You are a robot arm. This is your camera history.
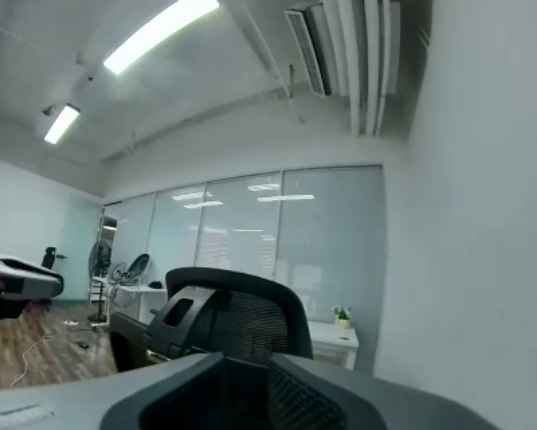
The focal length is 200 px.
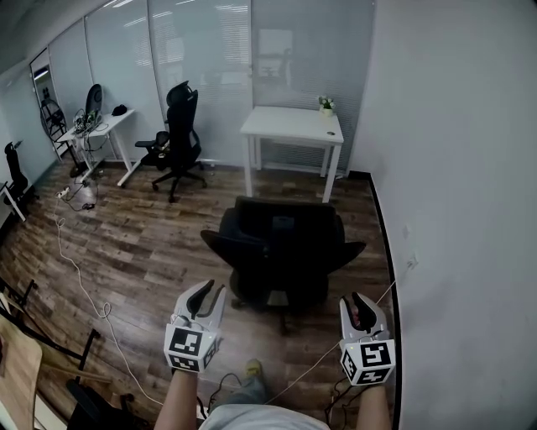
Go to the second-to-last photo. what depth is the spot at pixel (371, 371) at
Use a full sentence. The depth of the spot at pixel (371, 371) is 1.41 meters.
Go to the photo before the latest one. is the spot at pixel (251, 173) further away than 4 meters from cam No
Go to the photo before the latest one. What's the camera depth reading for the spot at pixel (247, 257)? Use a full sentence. The spot at pixel (247, 257) appears at a camera distance of 2.19 meters.
